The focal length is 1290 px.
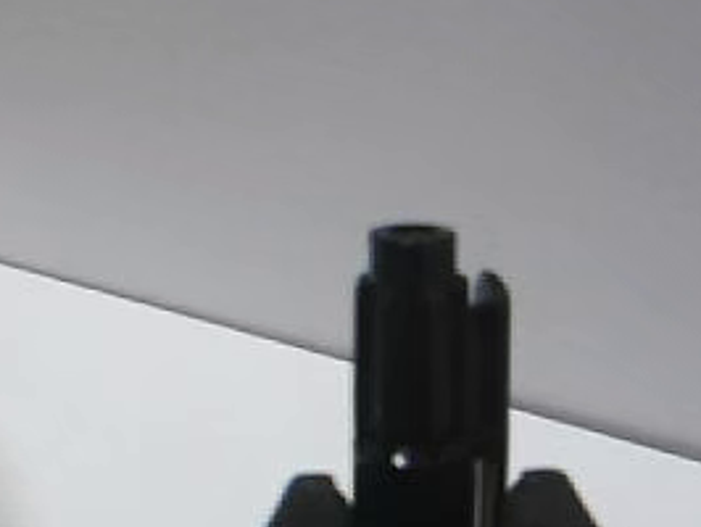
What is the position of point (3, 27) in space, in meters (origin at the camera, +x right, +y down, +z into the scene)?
(-0.077, -0.052, 0.298)

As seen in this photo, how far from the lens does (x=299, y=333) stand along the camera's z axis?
340 mm

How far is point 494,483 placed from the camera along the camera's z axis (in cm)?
11.5

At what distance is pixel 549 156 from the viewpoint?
26.6 cm

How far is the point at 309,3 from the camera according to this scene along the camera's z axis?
0.26 meters

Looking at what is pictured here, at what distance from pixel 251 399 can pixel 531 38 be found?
0.13 metres

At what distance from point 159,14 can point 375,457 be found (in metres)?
0.18

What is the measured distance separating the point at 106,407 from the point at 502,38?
144 millimetres

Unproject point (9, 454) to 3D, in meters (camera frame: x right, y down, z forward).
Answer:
(-0.082, 0.046, 0.319)

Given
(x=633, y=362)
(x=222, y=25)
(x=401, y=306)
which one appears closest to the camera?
(x=401, y=306)

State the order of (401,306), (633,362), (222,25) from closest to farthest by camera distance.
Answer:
(401,306) → (222,25) → (633,362)

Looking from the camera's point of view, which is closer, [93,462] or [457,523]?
[457,523]

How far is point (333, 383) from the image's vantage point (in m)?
0.33

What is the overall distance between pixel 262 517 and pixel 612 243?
0.10 m

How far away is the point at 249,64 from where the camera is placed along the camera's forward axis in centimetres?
27.9

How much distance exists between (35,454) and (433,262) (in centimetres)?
23.0

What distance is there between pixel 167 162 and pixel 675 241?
121mm

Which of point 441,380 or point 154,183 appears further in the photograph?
point 154,183

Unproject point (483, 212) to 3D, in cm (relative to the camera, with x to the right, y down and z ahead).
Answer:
(3.0, -1.1, 28.5)

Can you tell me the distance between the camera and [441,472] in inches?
4.43

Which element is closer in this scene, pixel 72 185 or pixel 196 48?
pixel 196 48

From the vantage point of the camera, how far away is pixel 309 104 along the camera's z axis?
28.1 cm

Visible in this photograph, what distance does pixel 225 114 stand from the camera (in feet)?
0.96
